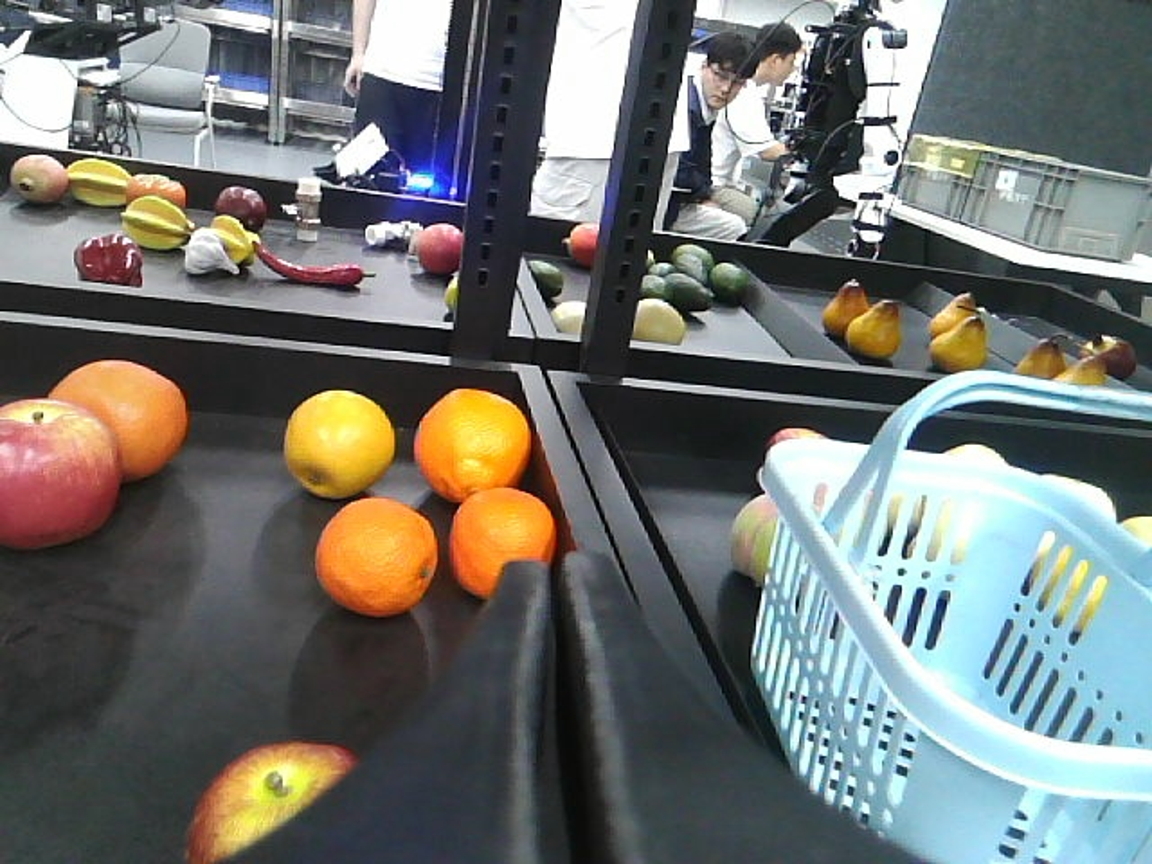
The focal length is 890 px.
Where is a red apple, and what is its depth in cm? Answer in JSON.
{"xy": [38, 175], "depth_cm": 135.8}
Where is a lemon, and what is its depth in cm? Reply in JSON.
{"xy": [337, 436], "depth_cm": 66.9}
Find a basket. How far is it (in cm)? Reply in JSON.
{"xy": [954, 639], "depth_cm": 59.6}
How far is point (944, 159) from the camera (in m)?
2.78
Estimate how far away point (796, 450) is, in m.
0.54
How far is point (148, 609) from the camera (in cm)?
54.3
